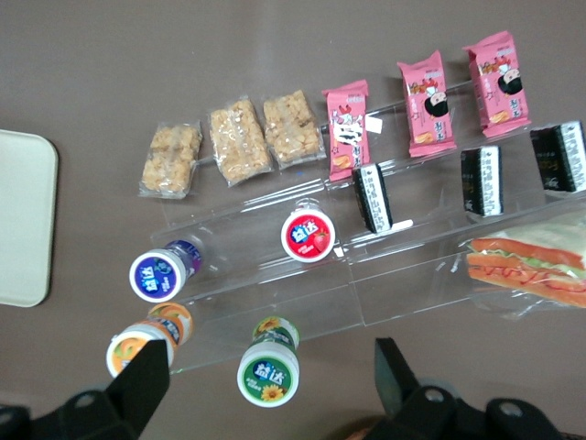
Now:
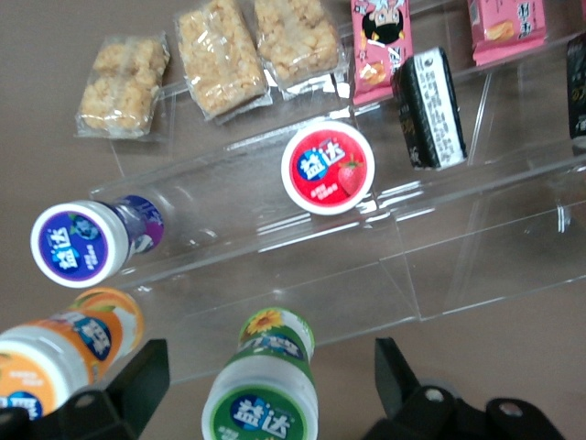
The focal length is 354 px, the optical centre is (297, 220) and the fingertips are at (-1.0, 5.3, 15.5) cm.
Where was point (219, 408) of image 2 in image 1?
[247, 368]
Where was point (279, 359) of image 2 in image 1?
[279, 344]
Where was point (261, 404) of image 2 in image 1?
[269, 366]
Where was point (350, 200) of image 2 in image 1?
[320, 254]
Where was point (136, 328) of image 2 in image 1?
[190, 327]
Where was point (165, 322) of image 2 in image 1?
[205, 324]
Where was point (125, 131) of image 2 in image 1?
[173, 193]
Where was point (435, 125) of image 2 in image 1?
[373, 208]
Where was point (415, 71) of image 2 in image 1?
[361, 177]
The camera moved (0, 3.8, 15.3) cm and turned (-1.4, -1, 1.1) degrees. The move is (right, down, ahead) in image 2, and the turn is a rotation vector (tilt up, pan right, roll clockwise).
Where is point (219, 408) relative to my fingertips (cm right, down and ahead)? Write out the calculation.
In image 1: (247, 368)
Lens distortion: small
With the camera's turn undone = (247, 368) rotated by (1.4, 1, -1.1) degrees = (256, 358)
Disparity in y = 358 - 408 = -50 px
Pixels from centre = 358 - 220 = 138 px
Depth = (focal length * move down - pixels from centre * move ahead) / disparity = (354 * 3.8 - 138 * 15.3) / (-50) = (1345.2 - 2111.4) / (-50) = -766.2 / (-50) = 15.3 cm
Right of the camera = (x - centre x) * depth / focal length = (219 - 297) * 15.3 / 354 = -3.4 cm
Down from the camera = (y - centre y) * depth / focal length = (408 - 220) * 15.3 / 354 = 8.1 cm
Offset = (right, down, depth) - fingertips = (-3.4, 8.1, 15.3) - (-1.0, 5.3, 15.5) = (-2.4, 2.8, -0.2) cm
Between the fingers? no
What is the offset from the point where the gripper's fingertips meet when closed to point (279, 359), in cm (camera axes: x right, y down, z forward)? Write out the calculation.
In image 1: (279, 344)
Lens distortion: small
With the camera's turn undone = (279, 344) rotated by (1.4, 1, -1.1) degrees = (288, 335)
Disparity in y = 335 - 359 = -24 px
Pixels from centre = 335 - 220 = 115 px
Depth = (focal length * move down - pixels from centre * move ahead) / disparity = (354 * 3.8 - 115 * 15.3) / (-24) = (1345.2 - 1759.5) / (-24) = -414.3 / (-24) = 17.3 cm
Right of the camera = (x - centre x) * depth / focal length = (279 - 297) * 17.3 / 354 = -0.9 cm
Down from the camera = (y - centre y) * depth / focal length = (359 - 220) * 17.3 / 354 = 6.8 cm
Offset = (right, down, depth) - fingertips = (-0.9, 6.8, 17.3) - (-1.0, 5.3, 15.5) = (0.1, 1.5, 1.8) cm
Between the fingers? maybe
